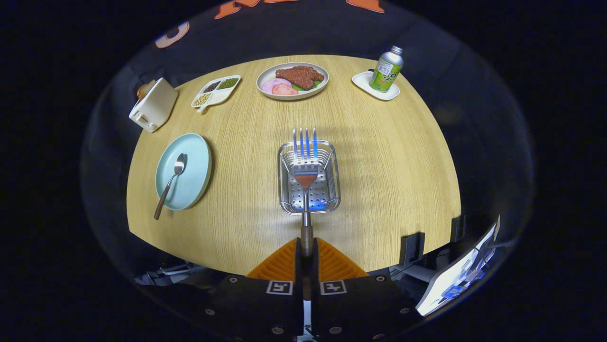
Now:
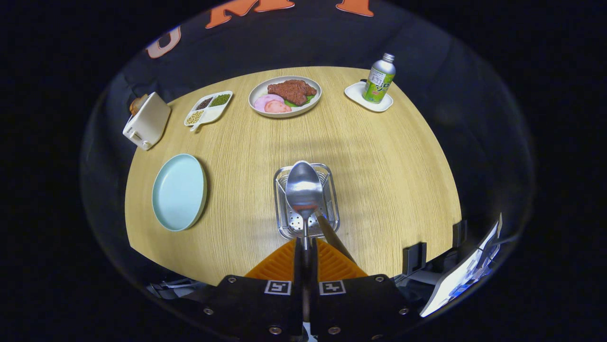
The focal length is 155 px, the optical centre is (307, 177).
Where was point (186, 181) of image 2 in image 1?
[190, 160]
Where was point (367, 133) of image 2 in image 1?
[372, 119]
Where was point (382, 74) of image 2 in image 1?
[390, 64]
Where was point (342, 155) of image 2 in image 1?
[346, 137]
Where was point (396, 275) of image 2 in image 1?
[393, 266]
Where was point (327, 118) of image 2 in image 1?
[334, 102]
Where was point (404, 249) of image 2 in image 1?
[402, 237]
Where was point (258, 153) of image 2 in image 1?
[263, 133]
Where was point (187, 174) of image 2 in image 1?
[192, 152]
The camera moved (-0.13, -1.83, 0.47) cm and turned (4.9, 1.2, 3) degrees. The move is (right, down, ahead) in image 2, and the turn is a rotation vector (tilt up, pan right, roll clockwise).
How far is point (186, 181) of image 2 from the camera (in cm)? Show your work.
Match in image 1: (190, 160)
Lens distortion: too large to triangulate
Depth ≈ 29.8 cm
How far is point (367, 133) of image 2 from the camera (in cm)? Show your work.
Match in image 1: (372, 119)
Lens distortion: too large to triangulate
Depth ≈ 33.8 cm
